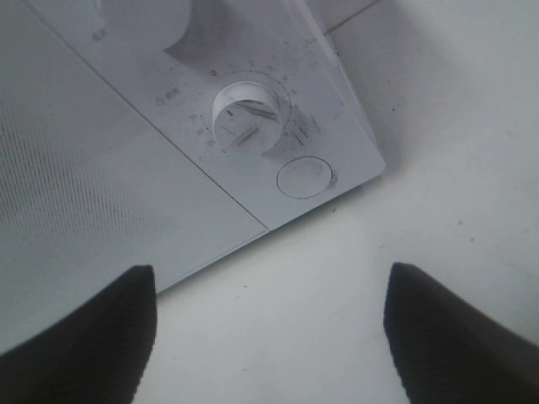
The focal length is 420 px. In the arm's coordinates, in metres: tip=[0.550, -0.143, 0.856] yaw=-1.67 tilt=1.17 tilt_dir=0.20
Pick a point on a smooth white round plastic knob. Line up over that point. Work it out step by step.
Smooth white round plastic knob: pixel (246, 113)
Going straight down, the gripper lands at: (412, 395)
Offset right in the image ≈ -0.022 m
Offset up in the image ≈ 0.110 m
Image right, in the arm's axes = (cos(yaw), sin(yaw)) = (cos(-1.67), sin(-1.67)) = (-0.099, -0.995)
Image up, in the arm's axes = (-sin(yaw), cos(yaw)) = (0.995, -0.099)
Move = offset right × image right + offset up × image up = -0.022 × (-0.099, -0.995) + 0.110 × (0.995, -0.099) = (0.112, 0.011) m
New position = tip + move = (0.550, -0.143) + (0.112, 0.011) = (0.662, -0.132) m
Distance to move = √(0.112² + 0.011²) = 0.113 m
Lined up already (within 0.02 m)? 0.113 ≥ 0.02, so no
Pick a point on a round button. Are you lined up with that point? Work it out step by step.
Round button: pixel (304, 177)
Going straight down, the gripper lands at: (412, 395)
Offset right in the image ≈ -0.027 m
Offset up in the image ≈ 0.123 m
Image right, in the arm's axes = (cos(yaw), sin(yaw)) = (cos(-1.67), sin(-1.67)) = (-0.099, -0.995)
Image up, in the arm's axes = (-sin(yaw), cos(yaw)) = (0.995, -0.099)
Move = offset right × image right + offset up × image up = -0.027 × (-0.099, -0.995) + 0.123 × (0.995, -0.099) = (0.125, 0.015) m
New position = tip + move = (0.550, -0.143) + (0.125, 0.015) = (0.675, -0.128) m
Distance to move = √(0.125² + 0.015²) = 0.126 m
Lined up (within 0.02 m)? 0.126 ≥ 0.02, so no
